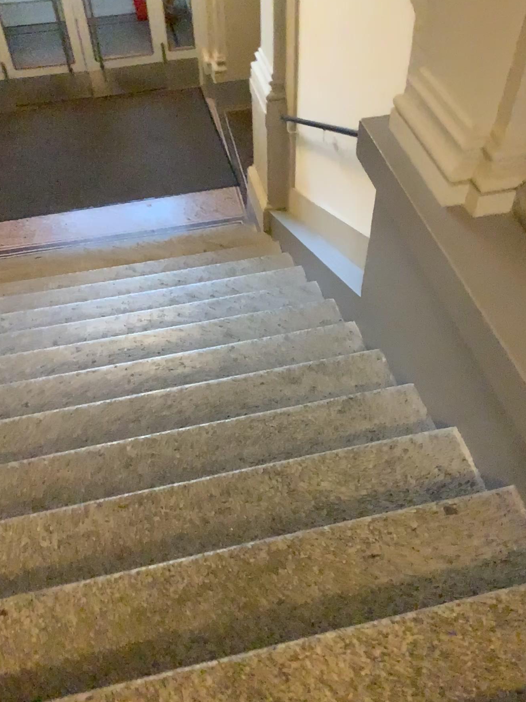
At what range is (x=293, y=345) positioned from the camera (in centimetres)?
313

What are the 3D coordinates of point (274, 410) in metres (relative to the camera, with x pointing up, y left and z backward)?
(-0.24, -0.05, -2.58)

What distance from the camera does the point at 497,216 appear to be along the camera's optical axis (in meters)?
2.02

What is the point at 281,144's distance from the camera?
14.9 feet

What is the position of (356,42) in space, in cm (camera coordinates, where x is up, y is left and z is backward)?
(147, -44, -300)

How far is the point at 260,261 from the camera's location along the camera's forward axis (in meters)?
4.59

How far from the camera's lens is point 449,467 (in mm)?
2118

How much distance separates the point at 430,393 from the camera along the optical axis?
2399 millimetres

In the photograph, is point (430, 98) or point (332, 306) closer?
point (430, 98)

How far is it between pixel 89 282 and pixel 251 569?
10.6 feet

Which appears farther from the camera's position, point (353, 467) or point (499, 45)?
point (353, 467)

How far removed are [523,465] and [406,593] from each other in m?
0.52

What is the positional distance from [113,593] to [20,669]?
273 mm

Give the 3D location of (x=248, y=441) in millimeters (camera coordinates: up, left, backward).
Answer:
(-340, 56, -2405)

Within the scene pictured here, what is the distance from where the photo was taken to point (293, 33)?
12.9 feet

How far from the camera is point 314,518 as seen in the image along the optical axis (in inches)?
79.7

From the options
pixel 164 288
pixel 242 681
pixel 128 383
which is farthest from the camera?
pixel 164 288

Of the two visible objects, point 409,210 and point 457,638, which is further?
point 409,210

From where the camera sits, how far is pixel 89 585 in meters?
1.73

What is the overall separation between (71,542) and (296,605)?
0.75 m

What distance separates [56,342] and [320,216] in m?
1.74

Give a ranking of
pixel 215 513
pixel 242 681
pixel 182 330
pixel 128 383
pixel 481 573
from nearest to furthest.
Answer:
pixel 242 681
pixel 481 573
pixel 215 513
pixel 128 383
pixel 182 330

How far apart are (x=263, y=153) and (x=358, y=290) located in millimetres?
2100
